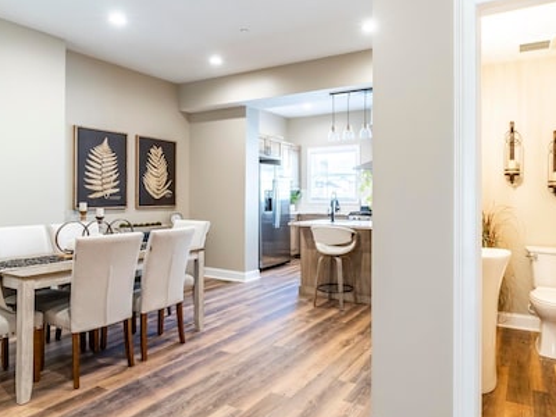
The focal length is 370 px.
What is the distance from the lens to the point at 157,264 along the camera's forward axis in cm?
305

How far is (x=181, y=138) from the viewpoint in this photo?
5.97 metres

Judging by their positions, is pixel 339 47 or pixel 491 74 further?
pixel 339 47

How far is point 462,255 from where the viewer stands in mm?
1581

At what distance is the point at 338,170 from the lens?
294 inches

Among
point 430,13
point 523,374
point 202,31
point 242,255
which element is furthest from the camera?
point 242,255

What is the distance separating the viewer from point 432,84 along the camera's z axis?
1.63 meters

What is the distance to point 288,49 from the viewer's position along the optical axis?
427cm

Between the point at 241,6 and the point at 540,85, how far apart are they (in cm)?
290

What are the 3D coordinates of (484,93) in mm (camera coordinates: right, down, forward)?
(2105, -1168, 3474)

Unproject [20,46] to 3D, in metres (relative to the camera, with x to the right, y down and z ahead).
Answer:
(-2.56, -1.64, 3.94)

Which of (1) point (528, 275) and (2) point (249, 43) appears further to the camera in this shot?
(2) point (249, 43)

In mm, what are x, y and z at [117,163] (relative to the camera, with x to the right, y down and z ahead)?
(-2072, -608, 5067)

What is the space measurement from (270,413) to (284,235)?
4541 mm

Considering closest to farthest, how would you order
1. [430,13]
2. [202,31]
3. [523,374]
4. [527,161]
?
[430,13], [523,374], [527,161], [202,31]

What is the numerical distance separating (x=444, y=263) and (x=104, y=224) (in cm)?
415

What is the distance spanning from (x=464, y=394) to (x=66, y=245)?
3.17 meters

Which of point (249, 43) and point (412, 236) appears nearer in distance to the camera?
point (412, 236)

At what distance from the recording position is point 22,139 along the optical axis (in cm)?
399

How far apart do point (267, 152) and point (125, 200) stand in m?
2.54

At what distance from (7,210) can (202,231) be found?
185 cm

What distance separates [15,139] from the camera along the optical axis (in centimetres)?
395

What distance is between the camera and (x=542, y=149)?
321cm
